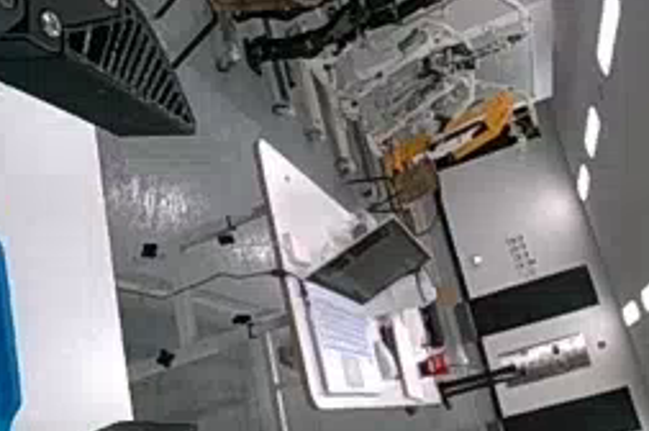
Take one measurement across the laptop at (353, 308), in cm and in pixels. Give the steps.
True span ≈ 36.1 cm
Endpoints: (326, 390), (383, 223)
Apparent span = sqrt((383 - 326)^2 + (390 - 223)^2) = 176 px
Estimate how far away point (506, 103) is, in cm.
621.6
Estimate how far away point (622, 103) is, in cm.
593.9
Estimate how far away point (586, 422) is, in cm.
894.1
